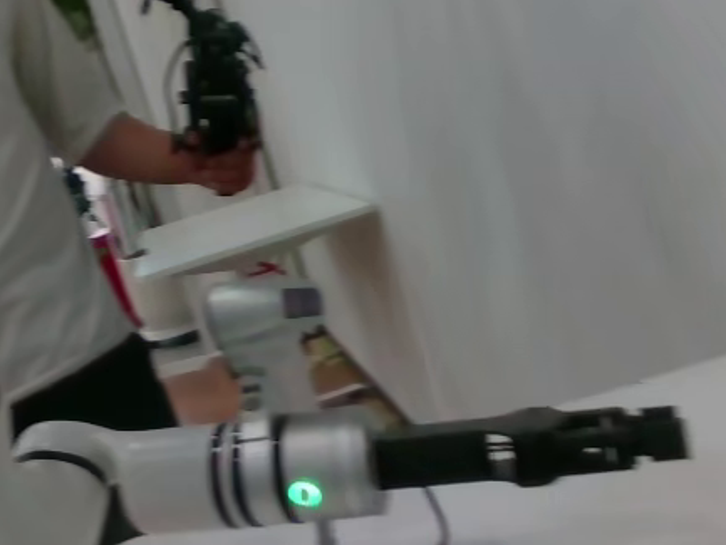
From the camera, how far is the spot at pixel (349, 223)? I need it in centimeters. Answer: It's about 241.3 cm away.
Depth reading at the spot at pixel (366, 279)? I need it in centimeters. Answer: Roughly 247.1 cm.
what is distance of the spot at pixel (25, 94) to the camera
I need it in centimeters. Answer: The depth is 109.3 cm.
Between the spot at pixel (76, 470) and the spot at pixel (584, 39), what's closest to the camera? Answer: It looks like the spot at pixel (76, 470) is nearer.
i need the depth for the spot at pixel (57, 173)
I need it in centimeters. Answer: That's 110.4 cm.
How far into the scene is the spot at pixel (624, 381), counting from the camera? I need it in centimeters. Answer: I'd say 120.1 cm.
